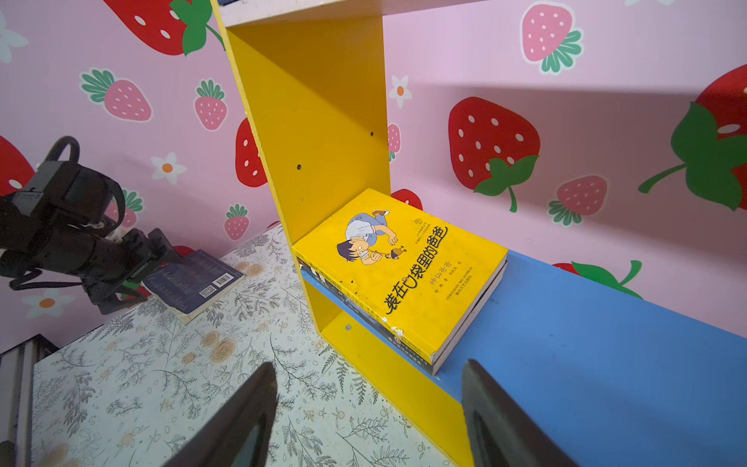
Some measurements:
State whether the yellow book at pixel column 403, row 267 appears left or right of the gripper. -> Right.
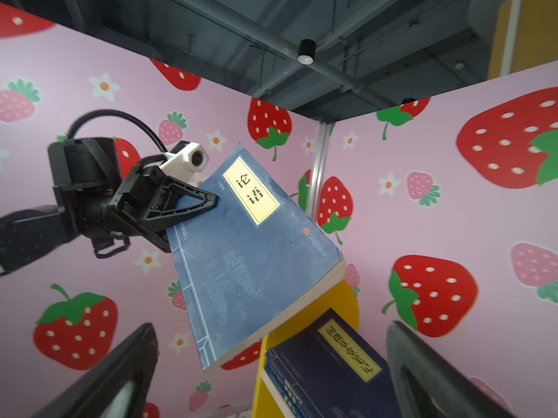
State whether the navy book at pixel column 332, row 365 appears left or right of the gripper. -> Right.
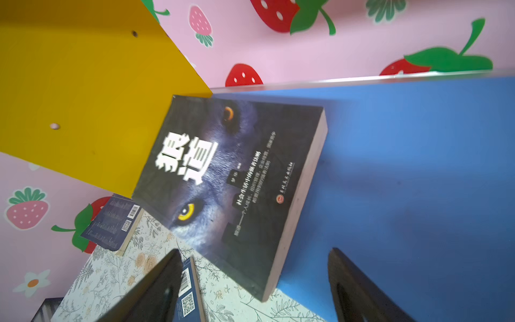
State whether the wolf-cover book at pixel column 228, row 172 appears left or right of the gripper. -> Left.
